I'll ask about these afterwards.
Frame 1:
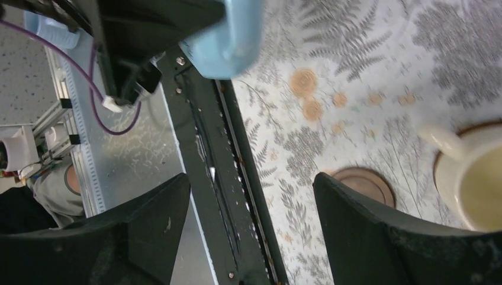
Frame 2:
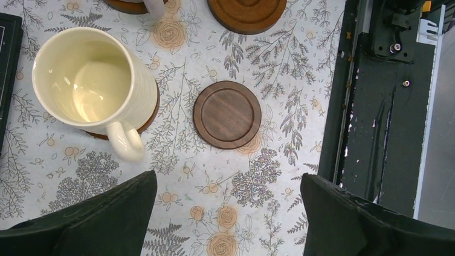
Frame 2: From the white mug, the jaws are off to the right as seen in the photo.
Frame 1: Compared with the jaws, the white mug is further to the right in the image.
